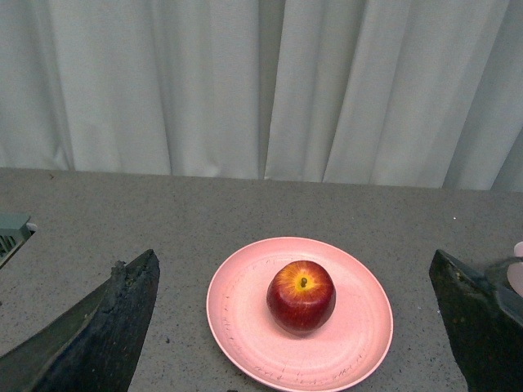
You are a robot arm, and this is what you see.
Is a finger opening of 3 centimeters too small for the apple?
yes
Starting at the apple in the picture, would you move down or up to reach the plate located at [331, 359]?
down
